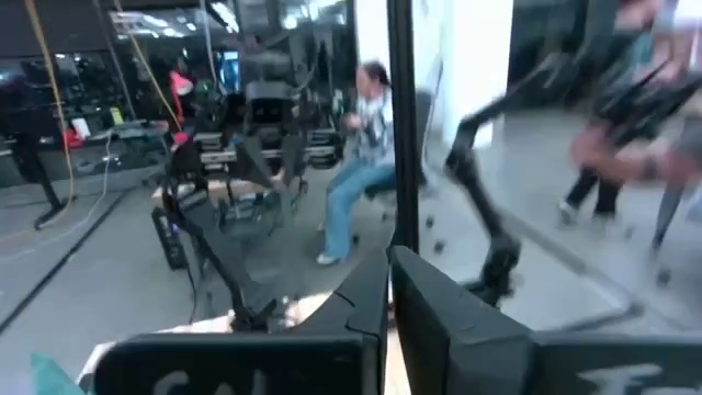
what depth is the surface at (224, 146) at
About 443mm.
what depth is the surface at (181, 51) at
About 3535mm.
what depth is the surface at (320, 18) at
About 3444mm.
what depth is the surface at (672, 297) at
About 2090mm.
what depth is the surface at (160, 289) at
About 2528mm.
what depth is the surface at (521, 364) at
About 38mm.
